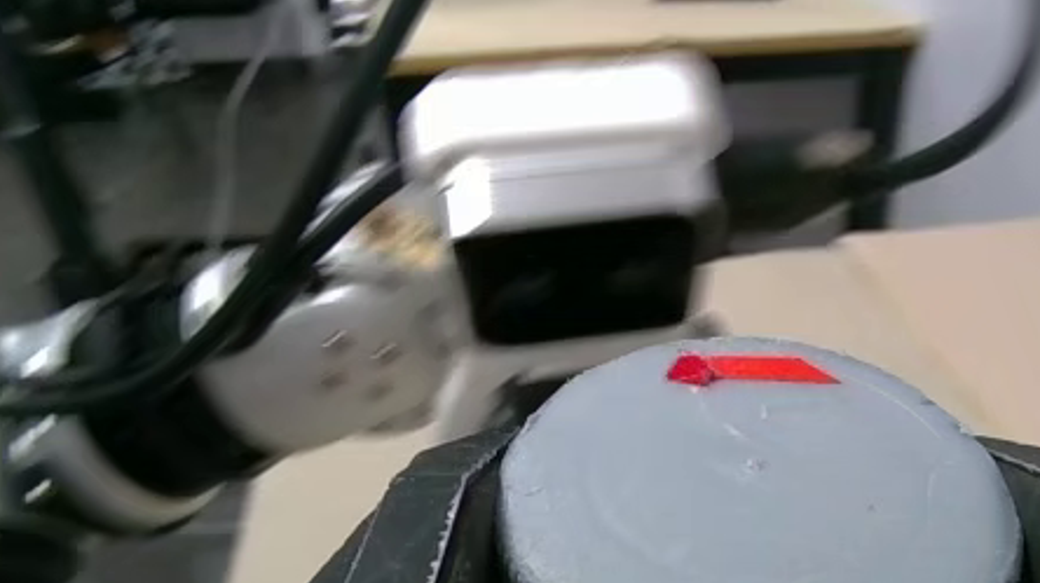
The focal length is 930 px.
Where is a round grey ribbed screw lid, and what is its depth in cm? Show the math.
Pixel: (762, 546)
Edges: (504, 549), (1020, 549)
Size in pixels = 1020 - 504 = 516 px
True size ≈ 4.4 cm
Distance from the camera = focal length · true size / size in pixels = 930 · 4.4 / 516 = 7.9 cm
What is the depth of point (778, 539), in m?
0.08
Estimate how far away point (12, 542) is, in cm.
25.8
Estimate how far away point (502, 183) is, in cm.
14.6
